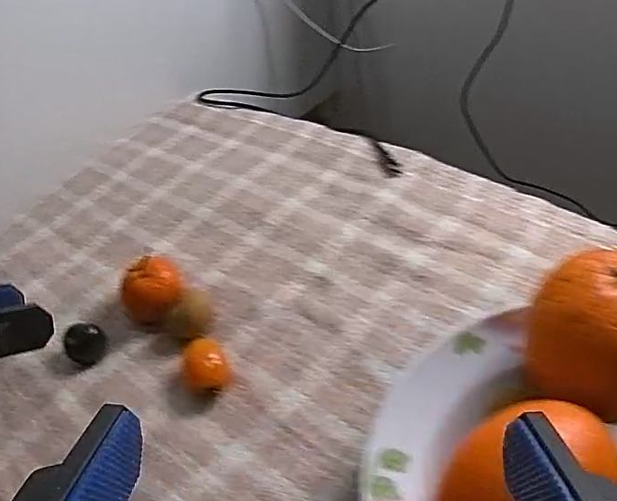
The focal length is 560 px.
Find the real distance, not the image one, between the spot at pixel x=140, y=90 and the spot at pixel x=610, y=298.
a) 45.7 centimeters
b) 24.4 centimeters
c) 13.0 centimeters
a)

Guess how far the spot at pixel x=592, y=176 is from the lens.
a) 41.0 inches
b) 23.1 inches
b)

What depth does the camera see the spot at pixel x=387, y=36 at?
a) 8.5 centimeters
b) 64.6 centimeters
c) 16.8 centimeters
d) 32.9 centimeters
b)

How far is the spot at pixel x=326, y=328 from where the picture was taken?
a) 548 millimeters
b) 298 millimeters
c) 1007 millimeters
b)

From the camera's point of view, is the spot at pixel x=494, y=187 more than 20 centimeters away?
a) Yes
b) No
a)

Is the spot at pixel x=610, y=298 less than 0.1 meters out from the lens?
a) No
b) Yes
a)

